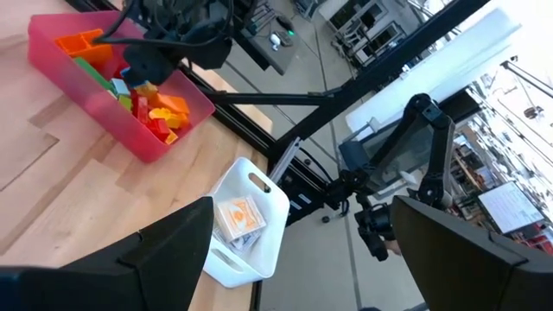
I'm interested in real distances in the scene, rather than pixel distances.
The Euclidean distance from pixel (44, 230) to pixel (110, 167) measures 4.8 inches.
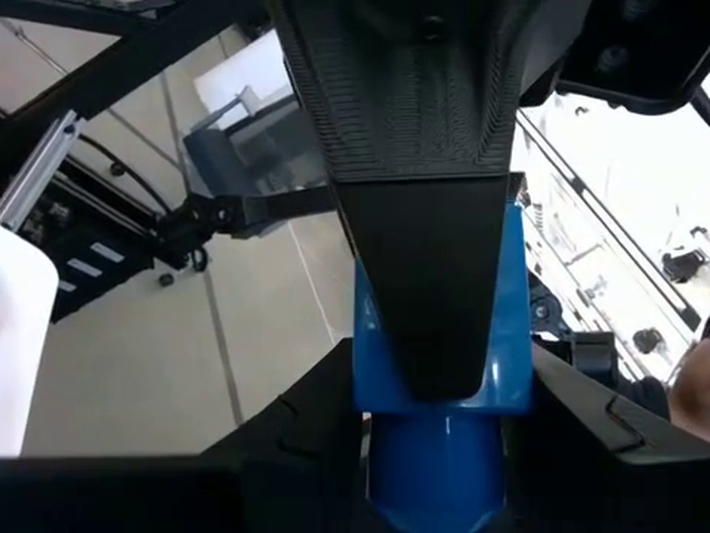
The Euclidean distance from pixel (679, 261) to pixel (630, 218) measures 20.2 inches.
